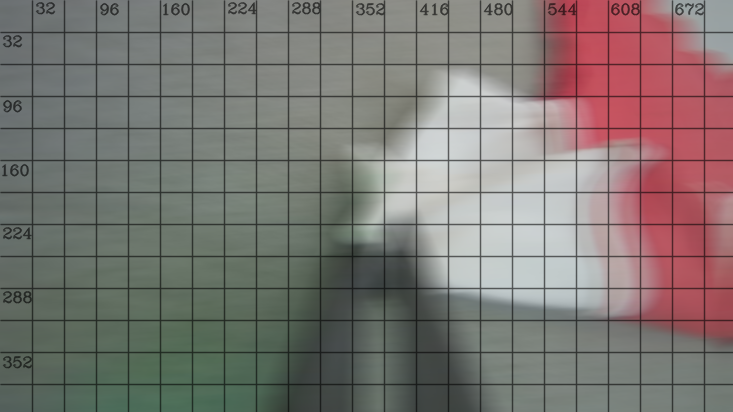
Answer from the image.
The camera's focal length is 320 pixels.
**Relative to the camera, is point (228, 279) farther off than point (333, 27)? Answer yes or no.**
No.

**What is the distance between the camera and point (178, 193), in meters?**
0.093 m.

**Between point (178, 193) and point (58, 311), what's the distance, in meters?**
0.040 m.

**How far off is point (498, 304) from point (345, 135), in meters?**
0.088 m.

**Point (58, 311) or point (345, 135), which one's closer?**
Point (58, 311).

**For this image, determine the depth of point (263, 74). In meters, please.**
0.110 m.

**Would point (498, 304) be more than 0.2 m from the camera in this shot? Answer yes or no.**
No.

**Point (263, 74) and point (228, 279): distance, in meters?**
0.069 m.

